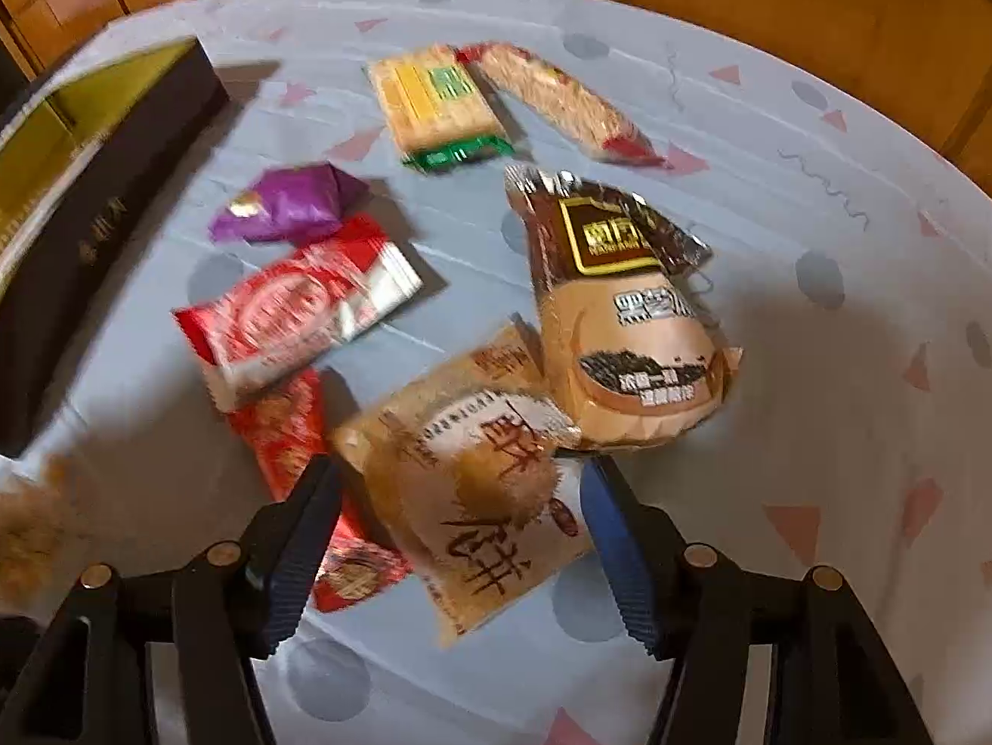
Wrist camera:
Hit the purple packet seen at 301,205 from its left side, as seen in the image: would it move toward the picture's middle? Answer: Yes.
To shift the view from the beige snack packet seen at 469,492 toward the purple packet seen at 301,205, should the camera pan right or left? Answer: Left.
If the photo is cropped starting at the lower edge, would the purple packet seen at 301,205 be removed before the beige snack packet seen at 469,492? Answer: No.
